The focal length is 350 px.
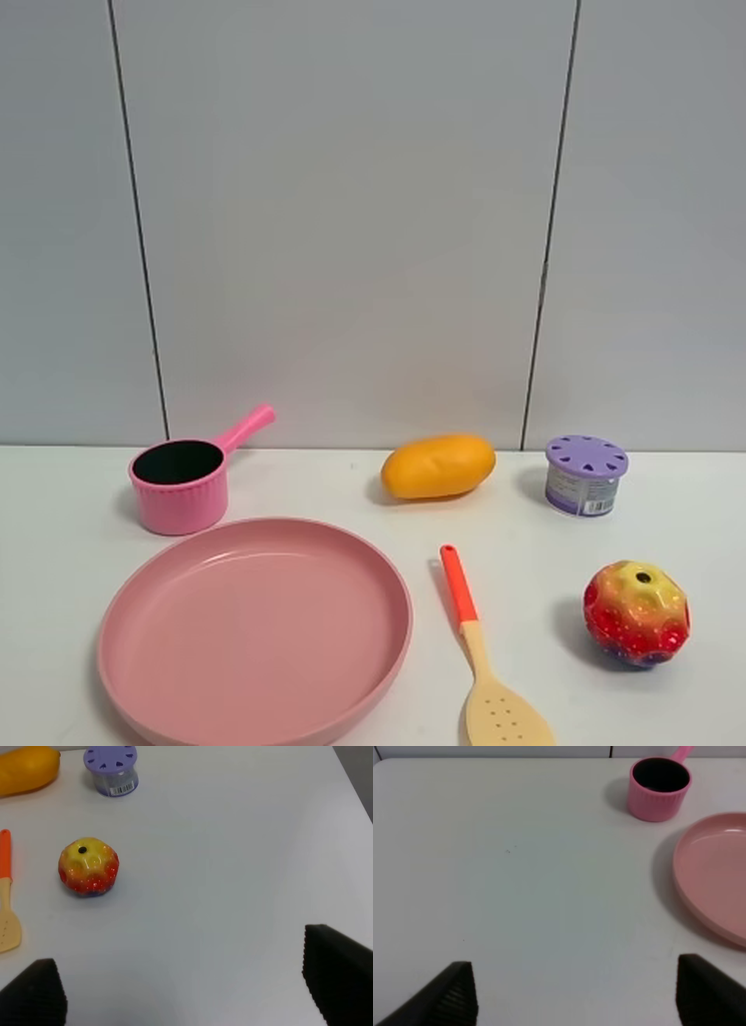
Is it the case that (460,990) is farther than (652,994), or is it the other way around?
(652,994)

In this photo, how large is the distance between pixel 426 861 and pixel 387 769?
242mm

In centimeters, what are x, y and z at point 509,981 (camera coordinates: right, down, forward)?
(-5.5, 9.7, 36.7)

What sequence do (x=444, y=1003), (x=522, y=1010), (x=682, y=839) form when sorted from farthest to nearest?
(x=682, y=839)
(x=522, y=1010)
(x=444, y=1003)

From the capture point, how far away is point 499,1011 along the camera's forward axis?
34.7cm

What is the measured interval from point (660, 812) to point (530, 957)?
0.30 m

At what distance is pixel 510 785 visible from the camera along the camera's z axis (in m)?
0.59

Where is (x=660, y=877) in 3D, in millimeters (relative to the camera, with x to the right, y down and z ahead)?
(130, -14, 473)

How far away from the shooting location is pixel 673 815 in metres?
0.55

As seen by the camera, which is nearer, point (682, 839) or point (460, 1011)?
point (460, 1011)

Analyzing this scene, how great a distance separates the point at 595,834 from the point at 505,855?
0.14 m

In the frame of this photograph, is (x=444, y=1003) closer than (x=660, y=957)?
Yes

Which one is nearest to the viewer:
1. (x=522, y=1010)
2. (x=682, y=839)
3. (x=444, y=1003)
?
(x=444, y=1003)

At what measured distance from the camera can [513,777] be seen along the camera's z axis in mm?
607

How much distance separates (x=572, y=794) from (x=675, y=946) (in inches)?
12.00

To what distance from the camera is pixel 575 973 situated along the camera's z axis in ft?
1.24

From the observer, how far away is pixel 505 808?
55.1cm

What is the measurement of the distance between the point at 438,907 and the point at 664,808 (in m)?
0.34

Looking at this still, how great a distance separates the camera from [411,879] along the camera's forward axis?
450mm

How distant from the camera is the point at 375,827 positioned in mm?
507

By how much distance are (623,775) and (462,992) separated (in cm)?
58.3

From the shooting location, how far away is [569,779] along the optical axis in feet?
2.00

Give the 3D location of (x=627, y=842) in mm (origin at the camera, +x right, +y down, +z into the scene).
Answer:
(93, -67, 516)
